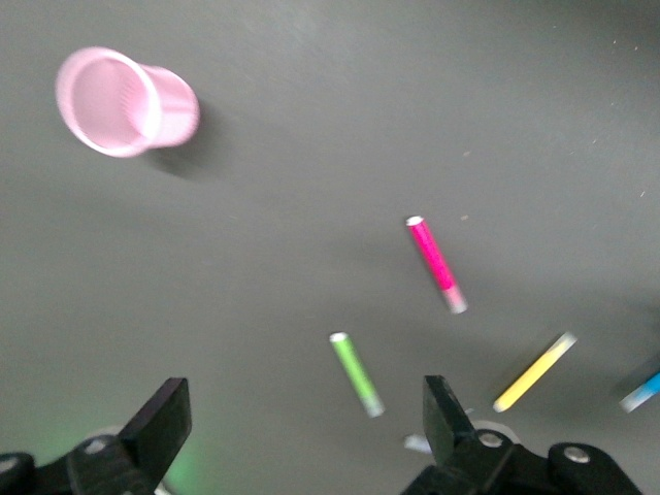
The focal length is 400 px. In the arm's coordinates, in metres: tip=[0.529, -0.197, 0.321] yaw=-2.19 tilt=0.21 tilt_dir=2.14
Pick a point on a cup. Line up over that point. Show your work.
Cup: at (125, 107)
Spot straight below the gripper: (345, 229)
Gap right in the image ≈ -0.240 m
Gap up in the image ≈ 0.142 m
Image right, in the arm's axes = (cos(yaw), sin(yaw)) = (cos(-2.19), sin(-2.19)) = (-0.580, -0.814)
Image up, in the arm's axes = (-sin(yaw), cos(yaw)) = (0.814, -0.580)
Move = gap right × image right + gap up × image up = -0.240 × (-0.580, -0.814) + 0.142 × (0.814, -0.580) = (0.255, 0.113) m
Target = tip + move = (0.529, -0.197) + (0.255, 0.113) = (0.784, -0.084) m
Distance to move = √(0.255² + 0.113²) = 0.279 m
Already lined up (within 0.02 m)? 0.279 ≥ 0.02, so no
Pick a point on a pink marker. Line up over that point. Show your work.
Pink marker: at (420, 231)
Spot straight below the gripper: (345, 229)
Gap right in the image ≈ 0.087 m
Gap up in the image ≈ -0.001 m
Image right, in the arm's axes = (cos(yaw), sin(yaw)) = (cos(-2.19), sin(-2.19)) = (-0.580, -0.814)
Image up, in the arm's axes = (-sin(yaw), cos(yaw)) = (0.814, -0.580)
Move = gap right × image right + gap up × image up = 0.087 × (-0.580, -0.814) + (-0.001) × (0.814, -0.580) = (-0.051, -0.070) m
Target = tip + move = (0.529, -0.197) + (-0.051, -0.070) = (0.478, -0.267) m
Distance to move = √((-0.051)² + (-0.070)²) = 0.087 m
Already lined up (within 0.02 m)? 0.087 ≥ 0.02, so no
